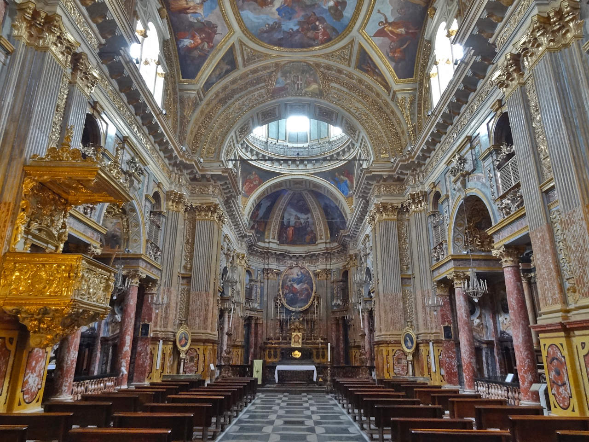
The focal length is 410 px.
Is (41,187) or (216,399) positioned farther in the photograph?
(216,399)

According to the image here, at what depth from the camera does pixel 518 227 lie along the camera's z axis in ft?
30.9

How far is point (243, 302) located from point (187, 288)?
10.8 m

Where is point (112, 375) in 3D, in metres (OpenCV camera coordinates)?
(-5.64, 4.78, 12.67)

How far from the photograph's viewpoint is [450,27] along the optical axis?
13.6 metres

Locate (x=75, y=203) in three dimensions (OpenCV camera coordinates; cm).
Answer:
(-417, -33, 776)

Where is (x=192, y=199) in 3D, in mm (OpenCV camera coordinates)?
(-4715, -985, 18781)

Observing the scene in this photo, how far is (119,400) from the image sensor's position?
8.10m

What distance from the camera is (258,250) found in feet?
104

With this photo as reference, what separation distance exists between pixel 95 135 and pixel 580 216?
1119 centimetres

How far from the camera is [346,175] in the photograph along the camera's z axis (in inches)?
1117

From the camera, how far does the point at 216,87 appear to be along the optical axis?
61.6ft

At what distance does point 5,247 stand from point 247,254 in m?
23.8

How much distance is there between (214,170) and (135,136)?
221 inches

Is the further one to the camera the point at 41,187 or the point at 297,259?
the point at 297,259

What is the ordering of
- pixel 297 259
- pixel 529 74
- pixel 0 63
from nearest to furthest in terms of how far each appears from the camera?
pixel 0 63 → pixel 529 74 → pixel 297 259

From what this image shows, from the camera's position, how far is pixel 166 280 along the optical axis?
15914mm

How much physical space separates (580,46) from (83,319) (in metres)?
9.95

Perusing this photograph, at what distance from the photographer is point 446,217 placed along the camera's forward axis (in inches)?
557

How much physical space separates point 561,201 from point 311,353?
23.5m

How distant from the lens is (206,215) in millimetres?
18531

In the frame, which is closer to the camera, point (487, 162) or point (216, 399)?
point (216, 399)

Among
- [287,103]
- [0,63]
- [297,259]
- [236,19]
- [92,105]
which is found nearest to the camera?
[0,63]
